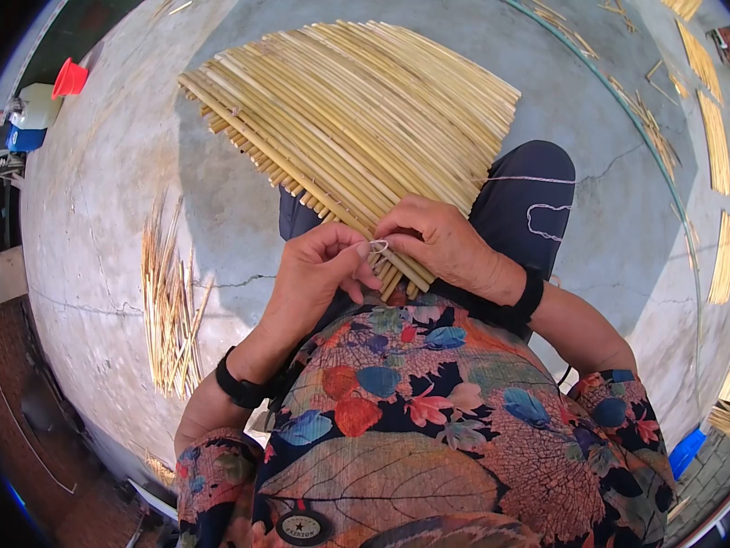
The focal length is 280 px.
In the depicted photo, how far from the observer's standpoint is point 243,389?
24.1 cm

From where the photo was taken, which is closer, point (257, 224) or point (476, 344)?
point (476, 344)

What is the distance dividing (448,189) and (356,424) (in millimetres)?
313

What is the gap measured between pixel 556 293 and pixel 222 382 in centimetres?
34.9

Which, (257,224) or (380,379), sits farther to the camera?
(257,224)

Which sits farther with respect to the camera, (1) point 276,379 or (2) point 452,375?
(1) point 276,379

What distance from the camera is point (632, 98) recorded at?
0.48m

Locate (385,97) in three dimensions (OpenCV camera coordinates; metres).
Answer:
(0.026, -0.260, 0.355)

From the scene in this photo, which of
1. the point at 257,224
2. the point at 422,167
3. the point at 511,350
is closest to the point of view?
the point at 511,350

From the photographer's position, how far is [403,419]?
179mm

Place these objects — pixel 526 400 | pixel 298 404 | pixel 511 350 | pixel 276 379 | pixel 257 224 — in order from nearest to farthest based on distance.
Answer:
1. pixel 526 400
2. pixel 298 404
3. pixel 511 350
4. pixel 276 379
5. pixel 257 224

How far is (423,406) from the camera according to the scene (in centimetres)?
18.8

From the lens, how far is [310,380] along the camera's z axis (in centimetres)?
22.2

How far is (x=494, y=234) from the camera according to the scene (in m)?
0.32

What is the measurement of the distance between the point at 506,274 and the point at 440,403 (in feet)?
0.45

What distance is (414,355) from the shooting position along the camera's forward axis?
0.786 feet

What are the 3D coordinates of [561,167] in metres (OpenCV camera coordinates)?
(0.248, -0.136, 0.273)

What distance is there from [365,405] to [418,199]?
0.20 m

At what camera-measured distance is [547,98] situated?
569 mm

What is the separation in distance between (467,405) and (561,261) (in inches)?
28.62

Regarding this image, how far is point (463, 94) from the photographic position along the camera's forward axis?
0.45 meters

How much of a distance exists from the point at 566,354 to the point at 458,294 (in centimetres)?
15.5

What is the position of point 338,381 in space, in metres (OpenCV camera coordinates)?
(-0.022, 0.085, 0.212)
